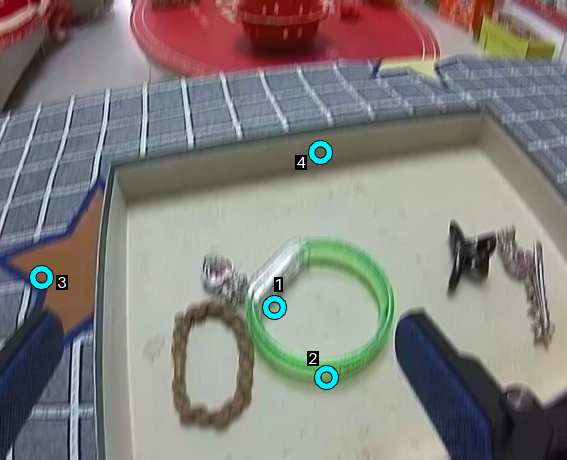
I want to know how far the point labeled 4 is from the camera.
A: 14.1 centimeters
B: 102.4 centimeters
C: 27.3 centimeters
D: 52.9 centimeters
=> C: 27.3 centimeters
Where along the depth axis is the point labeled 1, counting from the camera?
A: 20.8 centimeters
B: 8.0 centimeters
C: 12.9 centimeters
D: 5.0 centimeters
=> A: 20.8 centimeters
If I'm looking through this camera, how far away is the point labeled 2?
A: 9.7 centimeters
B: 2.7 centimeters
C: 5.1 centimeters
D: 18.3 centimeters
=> D: 18.3 centimeters
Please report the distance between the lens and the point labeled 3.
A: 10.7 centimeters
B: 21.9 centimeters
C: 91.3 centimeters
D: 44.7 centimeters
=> B: 21.9 centimeters
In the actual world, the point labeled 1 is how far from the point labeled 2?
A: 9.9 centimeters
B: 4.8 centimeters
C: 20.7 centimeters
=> B: 4.8 centimeters
